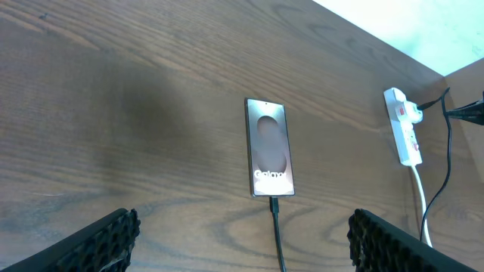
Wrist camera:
**From the camera, how far is the phone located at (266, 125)? Give it in m.**
0.412

**distance left right from fingers to the phone? Give it in m. Count right as positive.**
0.038

